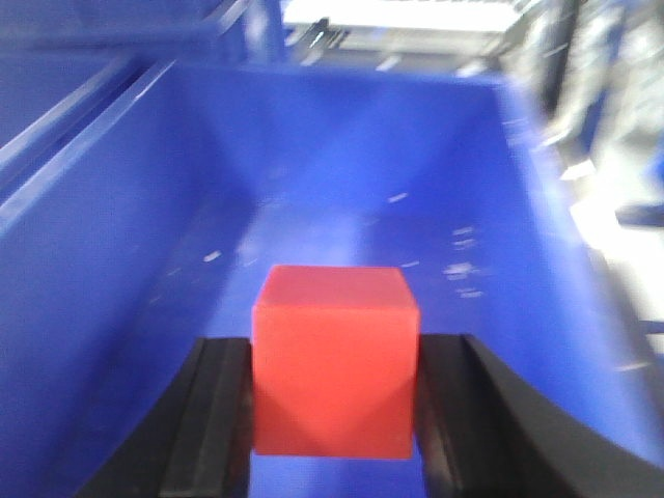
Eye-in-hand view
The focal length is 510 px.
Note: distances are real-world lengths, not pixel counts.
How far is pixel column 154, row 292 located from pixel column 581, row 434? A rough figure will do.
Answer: approx. 46 centimetres
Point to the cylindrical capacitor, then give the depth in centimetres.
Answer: I can't find the cylindrical capacitor in this picture.
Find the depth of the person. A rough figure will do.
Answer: I can't see the person here.
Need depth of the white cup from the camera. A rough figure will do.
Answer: I don't see a white cup.
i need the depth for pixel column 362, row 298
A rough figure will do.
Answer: approx. 11 centimetres
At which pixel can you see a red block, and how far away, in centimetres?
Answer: column 335, row 363, 11 centimetres
